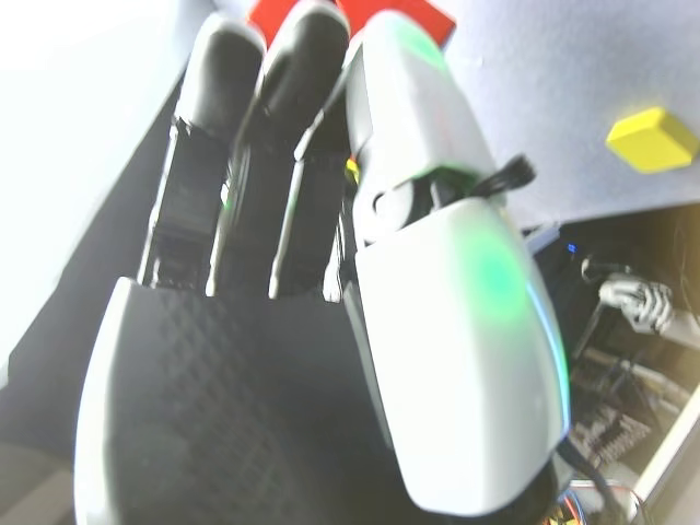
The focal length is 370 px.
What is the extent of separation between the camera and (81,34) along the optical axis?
39.6cm

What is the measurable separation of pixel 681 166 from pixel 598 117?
0.300ft

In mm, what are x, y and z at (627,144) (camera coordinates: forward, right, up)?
(318, 239, 129)

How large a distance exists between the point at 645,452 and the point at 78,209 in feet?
10.298

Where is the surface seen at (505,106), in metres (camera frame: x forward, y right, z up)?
(0.394, 0.158, 0.199)

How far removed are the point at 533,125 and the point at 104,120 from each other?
540mm

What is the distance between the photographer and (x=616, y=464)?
2.564 meters

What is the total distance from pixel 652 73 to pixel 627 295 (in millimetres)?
1233

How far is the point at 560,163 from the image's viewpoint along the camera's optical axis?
44.0 centimetres

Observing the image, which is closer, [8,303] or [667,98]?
[667,98]

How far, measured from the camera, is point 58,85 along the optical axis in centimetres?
40.1

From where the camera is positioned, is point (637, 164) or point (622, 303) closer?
point (637, 164)

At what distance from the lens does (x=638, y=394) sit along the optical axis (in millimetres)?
2278

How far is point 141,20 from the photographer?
1.465 feet

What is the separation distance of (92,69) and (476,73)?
45.0 centimetres

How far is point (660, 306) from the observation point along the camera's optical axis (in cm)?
114.0

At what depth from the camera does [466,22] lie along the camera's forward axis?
1.029 feet

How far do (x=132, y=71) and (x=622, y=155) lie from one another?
59.2 cm

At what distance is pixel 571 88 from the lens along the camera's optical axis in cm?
31.7

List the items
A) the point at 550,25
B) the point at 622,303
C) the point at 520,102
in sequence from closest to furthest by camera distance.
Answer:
the point at 550,25 < the point at 520,102 < the point at 622,303

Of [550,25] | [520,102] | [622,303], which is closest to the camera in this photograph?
[550,25]

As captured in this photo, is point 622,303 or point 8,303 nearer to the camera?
point 8,303

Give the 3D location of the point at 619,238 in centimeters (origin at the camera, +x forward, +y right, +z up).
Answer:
(121.0, 87.4, 16.8)
